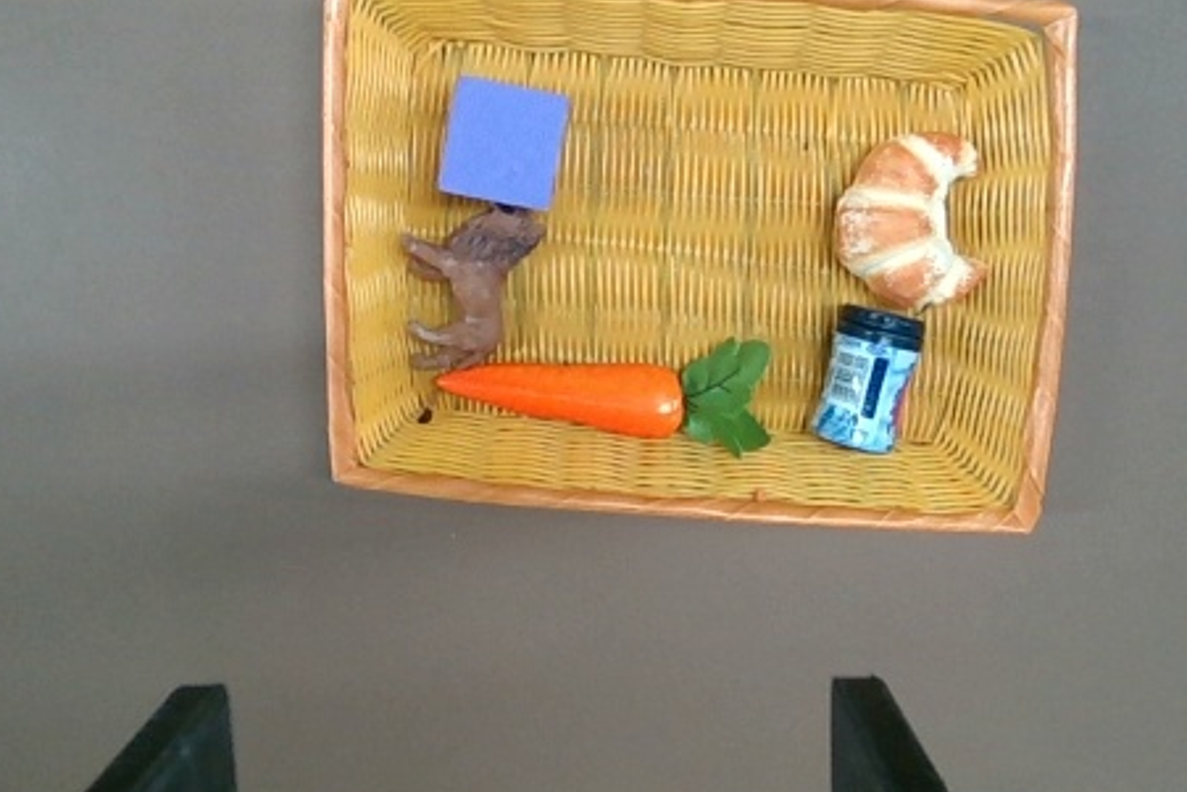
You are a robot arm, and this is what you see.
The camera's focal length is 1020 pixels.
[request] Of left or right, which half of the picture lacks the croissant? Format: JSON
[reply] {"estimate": "left"}
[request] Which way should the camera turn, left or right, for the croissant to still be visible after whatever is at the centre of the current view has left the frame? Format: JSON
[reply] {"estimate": "right"}
